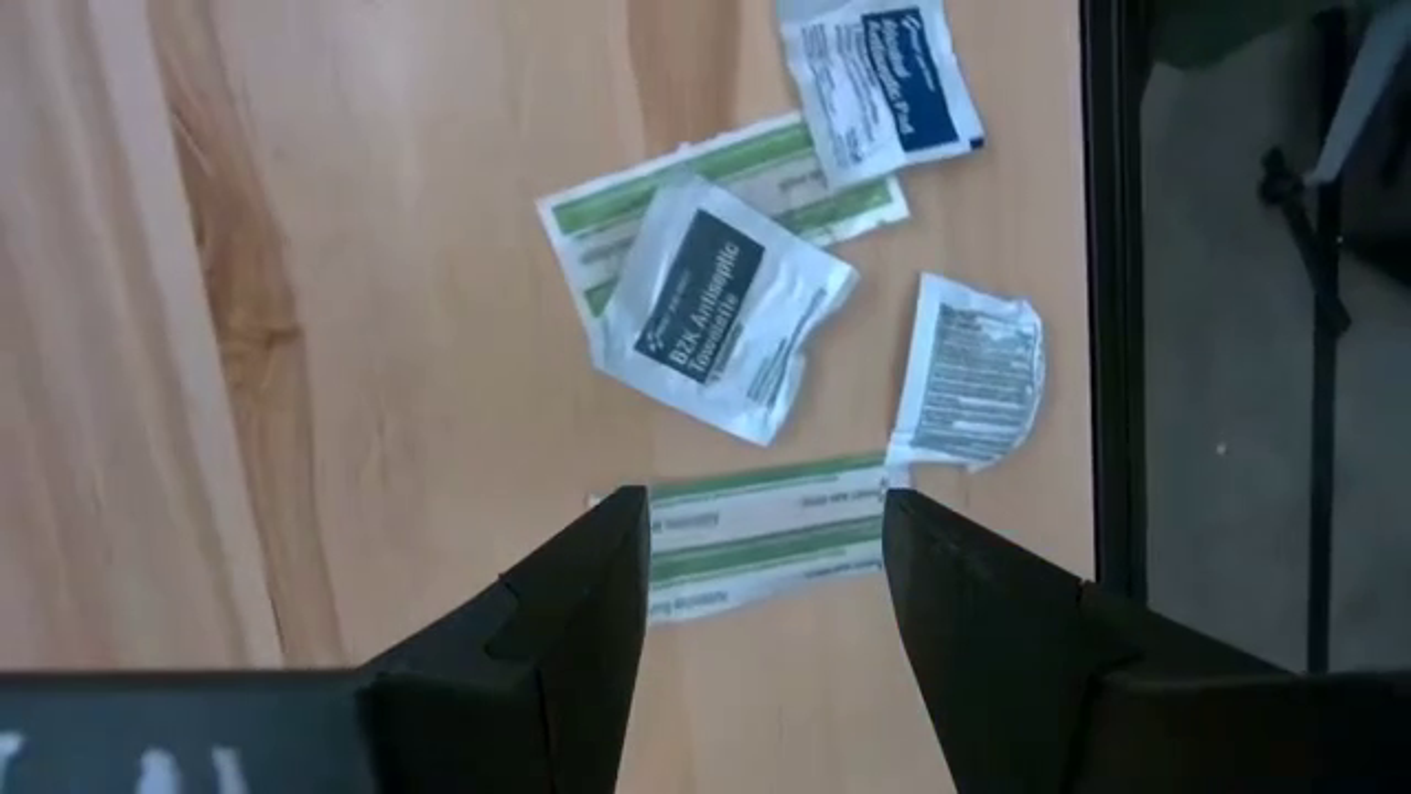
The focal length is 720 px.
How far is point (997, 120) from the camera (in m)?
0.194
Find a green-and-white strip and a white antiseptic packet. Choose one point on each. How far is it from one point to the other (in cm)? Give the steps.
Green-and-white strip: at (766, 530), depth ≈ 18.5 cm
White antiseptic packet: at (728, 294), depth ≈ 17.2 cm
Offset in the image plane ≈ 6.0 cm
Depth offset = 18.5 - 17.2 = 1.3 cm
Straight-line distance = √(offset in the image plane² + depth offset²) = √(6.0² + 1.3²) = 6.1 cm
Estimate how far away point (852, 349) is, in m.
0.186
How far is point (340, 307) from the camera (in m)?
0.147
